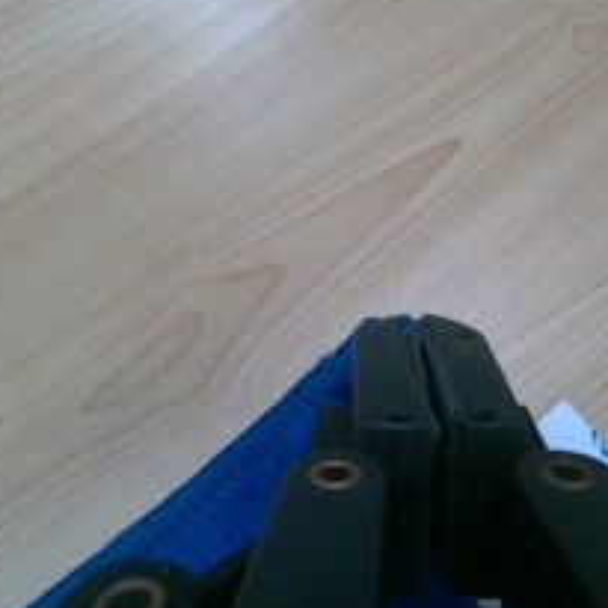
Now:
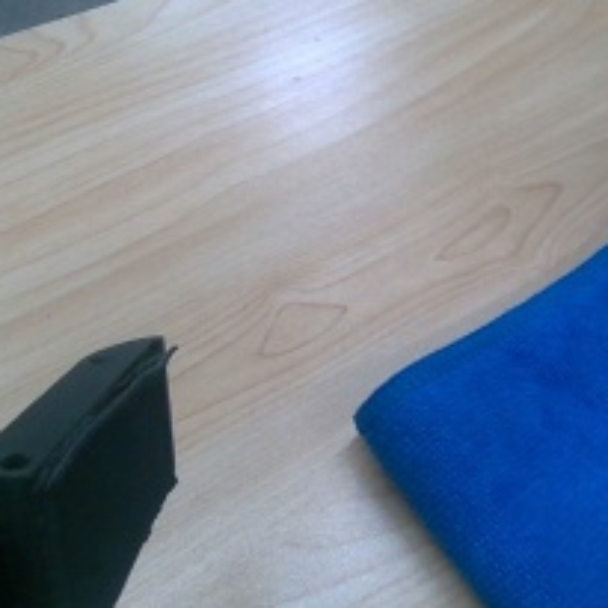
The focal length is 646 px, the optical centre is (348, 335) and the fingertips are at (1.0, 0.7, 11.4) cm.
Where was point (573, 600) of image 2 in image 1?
out of view
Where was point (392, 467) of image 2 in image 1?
out of view
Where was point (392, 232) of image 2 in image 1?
[22, 373]
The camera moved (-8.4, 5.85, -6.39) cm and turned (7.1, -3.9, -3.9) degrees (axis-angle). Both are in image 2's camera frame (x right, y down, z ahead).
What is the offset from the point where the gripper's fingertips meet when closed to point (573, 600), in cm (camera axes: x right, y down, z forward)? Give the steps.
Same point in image 1: out of view, so can't triangulate
Estimated depth ~ 15.4 cm
Right of the camera = (x - centre x) * depth / focal length = (573 - 348) * 15.4 / 646 = 5.4 cm
Down from the camera = (y - centre y) * depth / focal length = (600 - 335) * 15.4 / 646 = 6.3 cm
From the fingertips = (right, down, depth) - fingertips = (5.4, 6.3, 15.4) - (1.0, 0.7, 11.4) = (4.4, 5.6, 4.0) cm
Is that point where the fingertips would close? no
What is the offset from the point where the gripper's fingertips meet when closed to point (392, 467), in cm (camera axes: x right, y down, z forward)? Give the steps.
Same point in image 1: out of view, so can't triangulate
Estimated depth ~ 16.8 cm
Right of the camera = (x - centre x) * depth / focal length = (392 - 348) * 16.8 / 646 = 1.1 cm
Down from the camera = (y - centre y) * depth / focal length = (467 - 335) * 16.8 / 646 = 3.4 cm
From the fingertips = (right, down, depth) - fingertips = (1.1, 3.4, 16.8) - (1.0, 0.7, 11.4) = (0.1, 2.7, 5.4) cm
Is that point where the fingertips would close? no
